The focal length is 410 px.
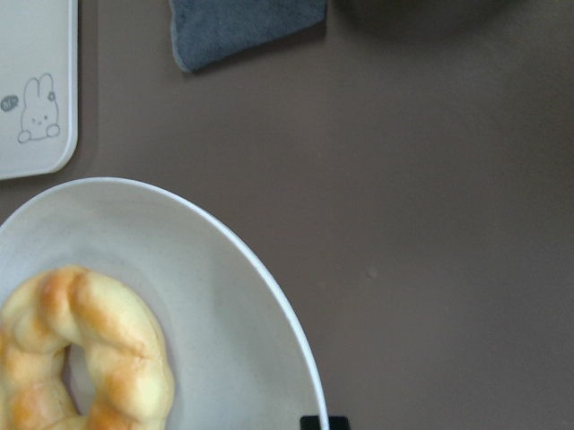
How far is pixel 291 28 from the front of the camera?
292 millimetres

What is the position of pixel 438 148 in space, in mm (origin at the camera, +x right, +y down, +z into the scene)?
(92, -40, 253)

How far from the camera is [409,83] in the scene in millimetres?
261

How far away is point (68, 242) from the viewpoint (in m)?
0.21

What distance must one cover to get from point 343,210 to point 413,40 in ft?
0.38

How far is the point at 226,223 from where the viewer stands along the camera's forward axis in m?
0.31

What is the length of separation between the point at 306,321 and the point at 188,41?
9.00 inches

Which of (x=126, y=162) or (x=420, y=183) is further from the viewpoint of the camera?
(x=126, y=162)

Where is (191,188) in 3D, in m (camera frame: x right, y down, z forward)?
(-0.074, -0.019, 0.320)

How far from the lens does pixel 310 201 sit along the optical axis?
0.928 feet

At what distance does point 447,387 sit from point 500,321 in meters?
0.05

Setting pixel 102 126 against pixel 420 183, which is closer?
pixel 420 183

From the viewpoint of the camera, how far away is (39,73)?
1.267 ft

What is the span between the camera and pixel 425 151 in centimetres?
25.6

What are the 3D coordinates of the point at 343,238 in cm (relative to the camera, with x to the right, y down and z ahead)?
(3.7, 1.7, 27.3)

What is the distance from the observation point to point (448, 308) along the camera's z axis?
0.811 feet

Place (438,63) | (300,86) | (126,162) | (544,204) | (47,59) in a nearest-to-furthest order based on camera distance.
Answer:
(544,204) → (438,63) → (300,86) → (126,162) → (47,59)

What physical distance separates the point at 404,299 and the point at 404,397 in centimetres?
5.9

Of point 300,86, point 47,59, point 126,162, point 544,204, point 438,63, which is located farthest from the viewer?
point 47,59

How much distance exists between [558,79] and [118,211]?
245 millimetres

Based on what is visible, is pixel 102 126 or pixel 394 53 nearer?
pixel 394 53

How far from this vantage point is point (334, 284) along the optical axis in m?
0.27
